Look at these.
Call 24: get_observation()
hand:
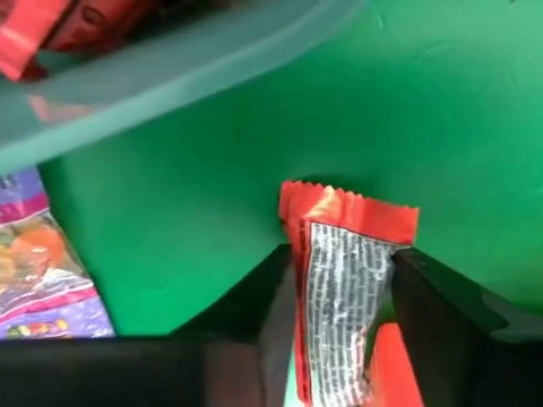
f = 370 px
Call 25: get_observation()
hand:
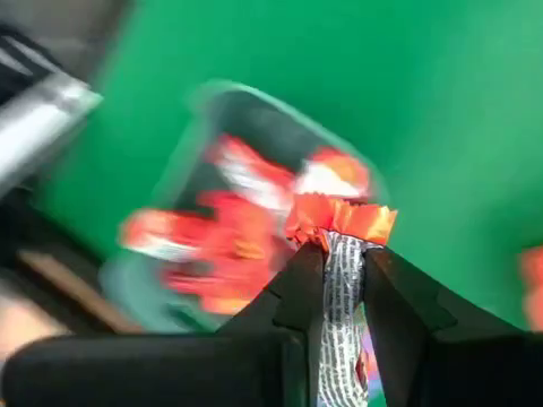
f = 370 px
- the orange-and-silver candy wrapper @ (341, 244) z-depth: 3.8 inches
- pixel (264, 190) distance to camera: 7.7 inches
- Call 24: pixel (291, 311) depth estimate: 3.6 inches
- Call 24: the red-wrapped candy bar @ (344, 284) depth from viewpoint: 3.9 inches
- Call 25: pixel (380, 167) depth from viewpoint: 8.6 inches
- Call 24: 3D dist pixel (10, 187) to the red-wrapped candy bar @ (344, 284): 3.5 inches
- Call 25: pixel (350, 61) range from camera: 8.0 inches
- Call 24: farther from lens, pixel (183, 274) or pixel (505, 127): pixel (183, 274)
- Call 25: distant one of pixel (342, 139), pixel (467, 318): pixel (342, 139)
